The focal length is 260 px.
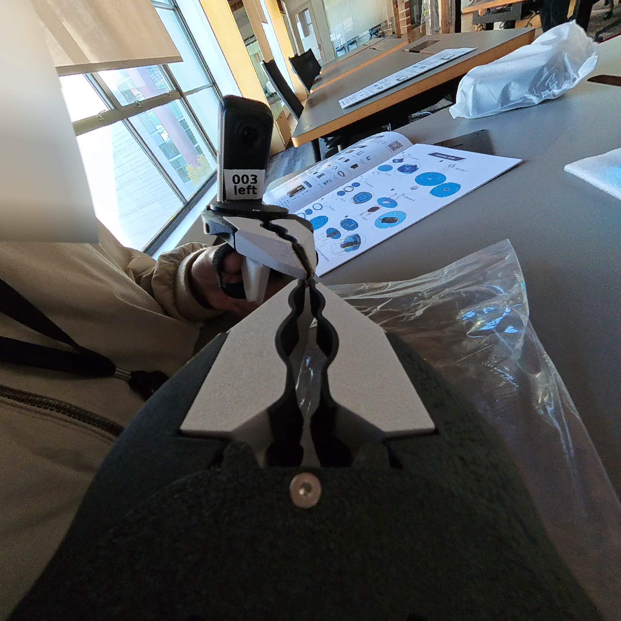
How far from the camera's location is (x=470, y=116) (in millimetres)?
455

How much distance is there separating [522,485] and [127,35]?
3429mm

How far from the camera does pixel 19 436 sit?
17.5 centimetres

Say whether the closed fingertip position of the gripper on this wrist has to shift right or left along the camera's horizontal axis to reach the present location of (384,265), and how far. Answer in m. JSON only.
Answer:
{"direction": "right", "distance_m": 0.082}

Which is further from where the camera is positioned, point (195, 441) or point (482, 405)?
point (482, 405)

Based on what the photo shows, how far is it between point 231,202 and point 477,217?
0.258 metres

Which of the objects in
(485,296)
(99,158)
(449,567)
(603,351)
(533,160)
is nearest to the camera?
(449,567)

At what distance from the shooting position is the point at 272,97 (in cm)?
455.8

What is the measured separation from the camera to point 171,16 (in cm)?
322.7

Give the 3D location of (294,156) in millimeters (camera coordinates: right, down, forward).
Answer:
(-229, -2204, 3726)

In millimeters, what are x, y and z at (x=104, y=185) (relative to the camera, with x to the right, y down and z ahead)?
(-1576, -960, 1995)

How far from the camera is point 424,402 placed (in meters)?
0.071

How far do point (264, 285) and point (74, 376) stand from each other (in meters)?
0.177

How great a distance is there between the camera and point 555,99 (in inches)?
15.60

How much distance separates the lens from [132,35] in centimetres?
216.4

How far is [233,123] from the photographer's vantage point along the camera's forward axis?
0.698ft

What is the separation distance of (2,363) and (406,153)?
566 mm

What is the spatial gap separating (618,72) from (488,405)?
1.870ft

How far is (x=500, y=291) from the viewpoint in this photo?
194 millimetres

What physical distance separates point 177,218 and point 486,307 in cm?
287.1

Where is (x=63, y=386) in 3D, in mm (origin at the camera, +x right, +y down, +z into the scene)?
(-194, 60, 205)

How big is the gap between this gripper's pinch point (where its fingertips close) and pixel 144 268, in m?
0.296

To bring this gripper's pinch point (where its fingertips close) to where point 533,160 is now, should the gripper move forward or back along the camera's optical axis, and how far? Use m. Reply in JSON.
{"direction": "forward", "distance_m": 0.158}

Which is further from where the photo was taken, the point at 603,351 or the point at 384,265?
the point at 384,265

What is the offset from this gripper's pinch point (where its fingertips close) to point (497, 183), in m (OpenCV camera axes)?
(0.222, -0.135, 0.156)

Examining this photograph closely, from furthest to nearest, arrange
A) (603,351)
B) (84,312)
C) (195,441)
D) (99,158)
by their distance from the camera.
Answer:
(99,158) > (84,312) > (603,351) > (195,441)

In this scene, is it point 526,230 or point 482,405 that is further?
point 526,230
